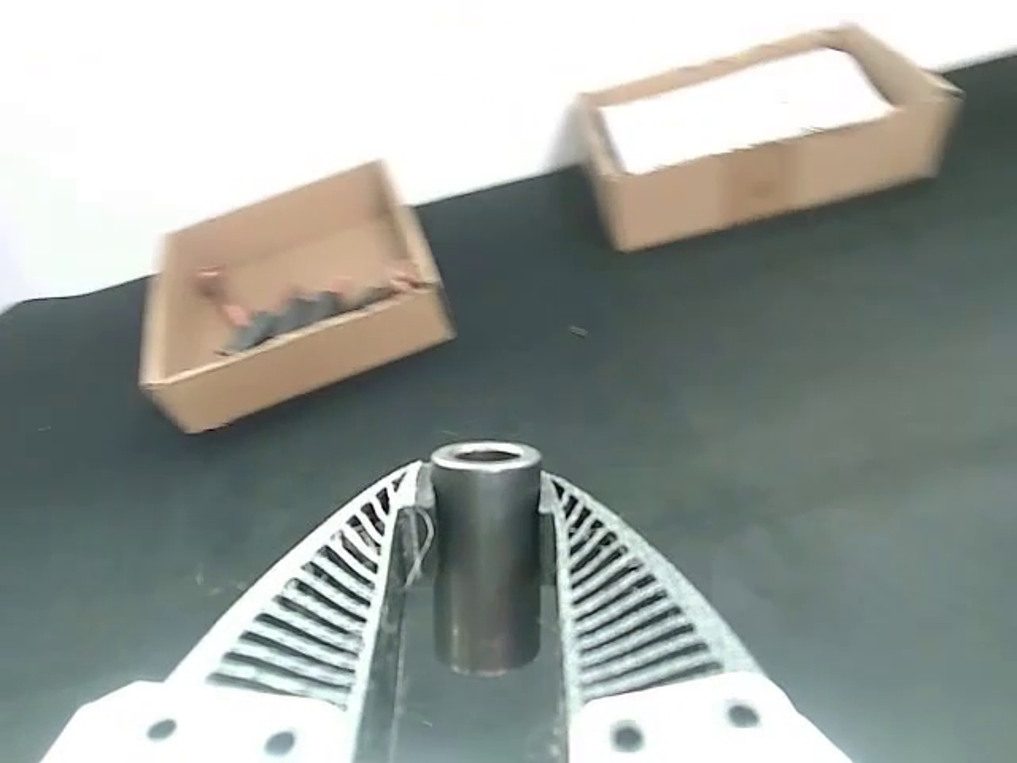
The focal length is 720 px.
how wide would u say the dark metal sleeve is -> around 1.8 cm
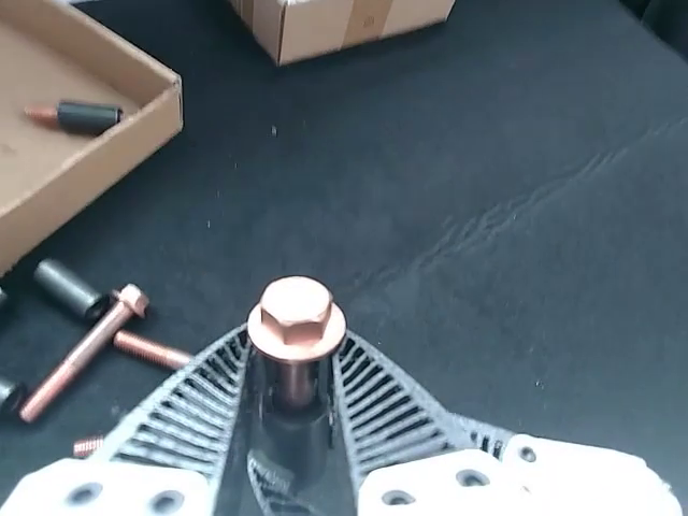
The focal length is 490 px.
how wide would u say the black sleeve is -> around 1.4 cm
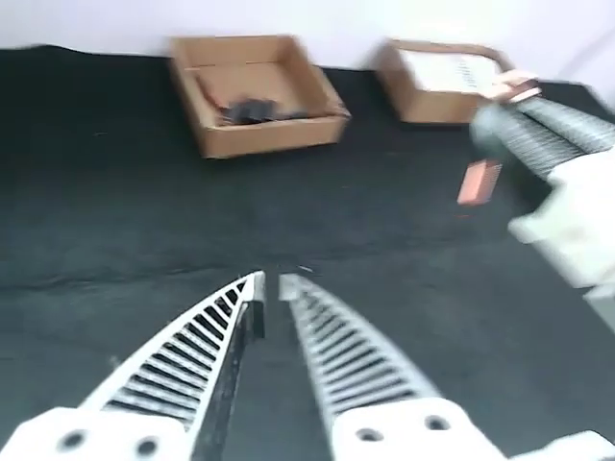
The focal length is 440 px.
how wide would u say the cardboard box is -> around 15.9 cm
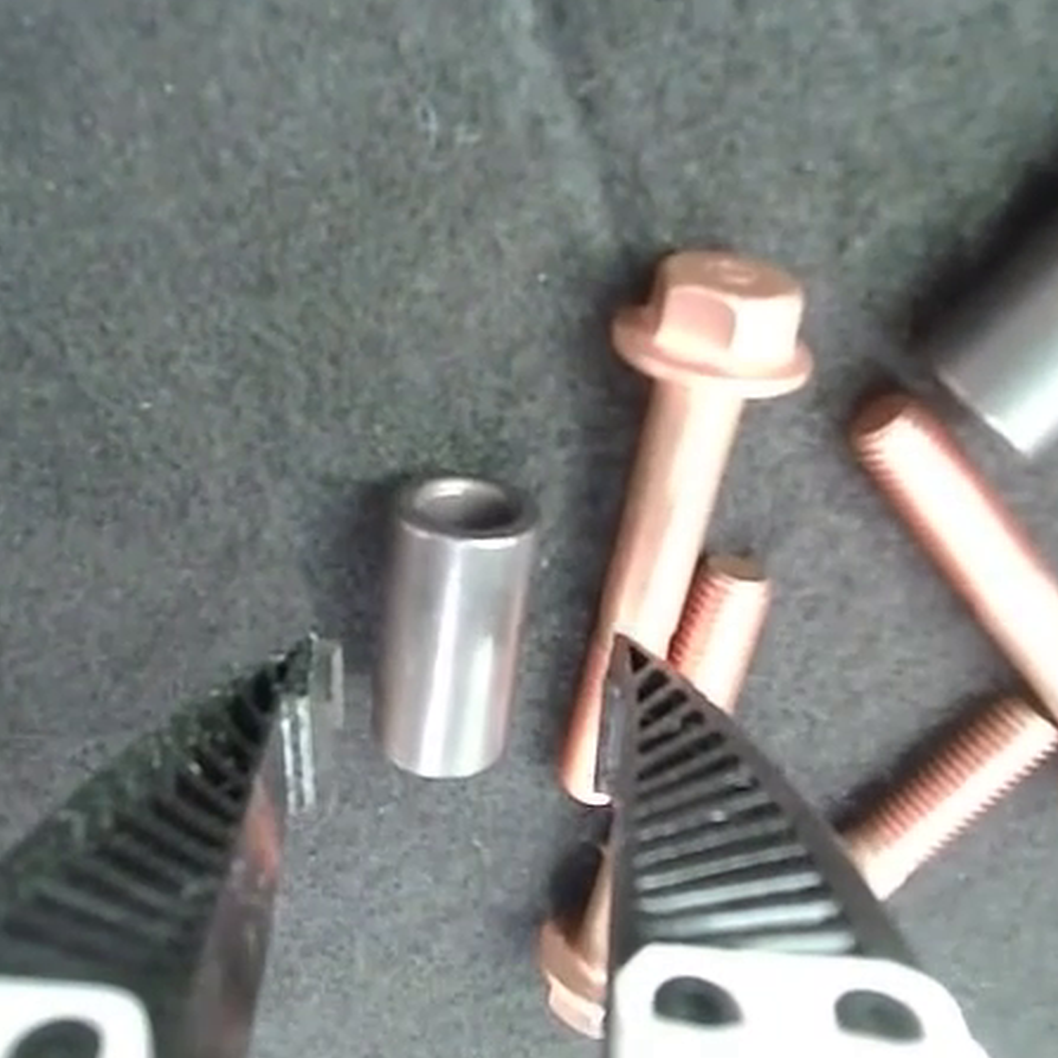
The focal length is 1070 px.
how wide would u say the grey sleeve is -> around 1.8 cm
